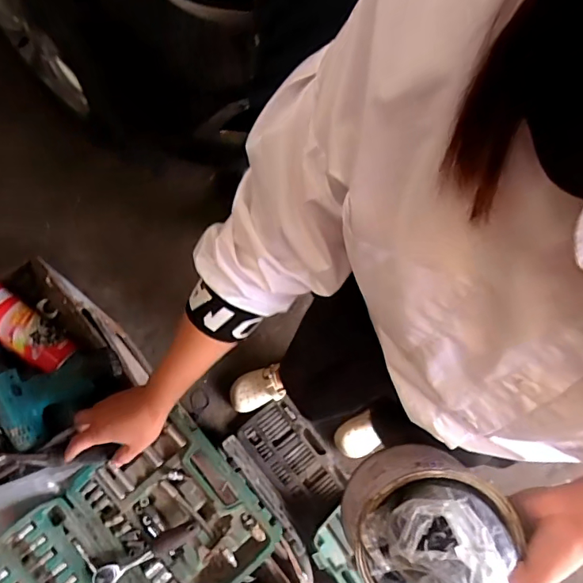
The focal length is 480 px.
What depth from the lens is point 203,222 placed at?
1619 mm

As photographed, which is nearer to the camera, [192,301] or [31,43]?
[192,301]

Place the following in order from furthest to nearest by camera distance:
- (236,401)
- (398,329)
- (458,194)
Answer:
(236,401), (398,329), (458,194)

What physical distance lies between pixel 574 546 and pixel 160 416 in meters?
0.428

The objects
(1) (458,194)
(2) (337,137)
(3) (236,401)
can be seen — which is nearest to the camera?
(1) (458,194)

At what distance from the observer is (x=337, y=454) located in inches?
54.90

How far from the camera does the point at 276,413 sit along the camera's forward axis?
141.2 centimetres

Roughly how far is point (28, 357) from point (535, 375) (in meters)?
0.639

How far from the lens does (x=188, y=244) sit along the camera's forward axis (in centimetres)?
158.4

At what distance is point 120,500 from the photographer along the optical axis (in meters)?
0.611

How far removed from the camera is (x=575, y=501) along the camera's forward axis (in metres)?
0.445

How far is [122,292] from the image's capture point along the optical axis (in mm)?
1514

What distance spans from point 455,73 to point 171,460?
0.570 metres

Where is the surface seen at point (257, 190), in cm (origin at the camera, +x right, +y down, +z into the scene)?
(-3.1, -8.1, 40.6)

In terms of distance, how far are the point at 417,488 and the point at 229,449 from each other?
0.880 meters

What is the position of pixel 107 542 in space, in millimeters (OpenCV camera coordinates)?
(-249, 339, 595)

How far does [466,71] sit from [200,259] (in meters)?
0.291

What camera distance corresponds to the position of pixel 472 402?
1.139 ft

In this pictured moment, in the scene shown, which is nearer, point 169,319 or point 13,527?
point 13,527

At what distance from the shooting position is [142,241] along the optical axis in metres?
1.547

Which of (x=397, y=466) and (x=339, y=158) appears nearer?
(x=339, y=158)

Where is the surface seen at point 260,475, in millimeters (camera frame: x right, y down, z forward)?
(-92, 519, 1287)

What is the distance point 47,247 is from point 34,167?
1.020 feet
